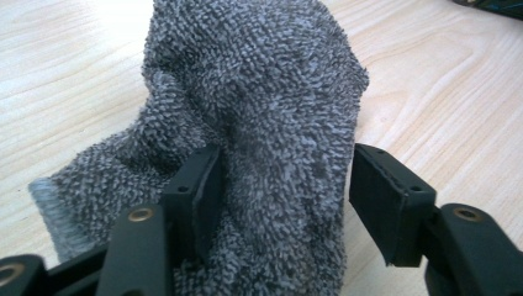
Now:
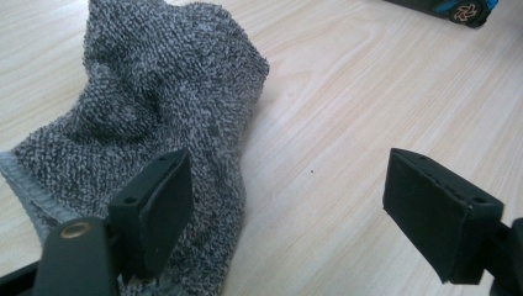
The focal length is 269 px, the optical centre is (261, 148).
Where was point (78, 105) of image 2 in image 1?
[137, 125]
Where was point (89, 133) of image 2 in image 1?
[146, 161]
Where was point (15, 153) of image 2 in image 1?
[57, 182]
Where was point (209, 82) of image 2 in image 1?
[311, 97]
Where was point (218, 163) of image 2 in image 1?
[321, 216]
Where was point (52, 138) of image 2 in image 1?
[103, 164]
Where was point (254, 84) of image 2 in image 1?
[356, 102]
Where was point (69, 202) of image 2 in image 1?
hidden
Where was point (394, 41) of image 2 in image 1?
[507, 58]
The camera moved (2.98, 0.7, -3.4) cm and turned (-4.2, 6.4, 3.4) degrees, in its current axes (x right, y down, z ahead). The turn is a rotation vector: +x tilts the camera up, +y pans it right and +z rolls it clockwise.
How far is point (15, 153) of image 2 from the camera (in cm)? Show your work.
In image 1: (57, 182)
Lens distortion: small
With the camera's turn undone = (57, 182) rotated by (4.2, -6.4, -3.4) degrees = (9, 178)
Parallax in y = 178 − 153 = 25 px
Pixels from centre = 178 − 148 = 30 px
Depth = (focal length × move down − pixels from centre × move ahead) / parallax = (269 × 0.7 − 30 × (-3.4)) / 25 = (188.3 − (-102)) / 25 = 290.3 / 25 = 11.6 cm
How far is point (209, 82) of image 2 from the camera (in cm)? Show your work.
In image 1: (311, 97)
Lens distortion: small
With the camera's turn undone = (311, 97) rotated by (4.2, -6.4, -3.4) degrees = (277, 75)
Parallax in x = 277 − 209 = 68 px
Pixels from centre = 277 − 261 = 16 px
Depth = (focal length × move right − pixels from centre × move ahead) / parallax = (269 × 2.98 − 16 × (-3.4)) / 68 = (801.62 − (-54.4)) / 68 = 856.02 / 68 = 12.6 cm
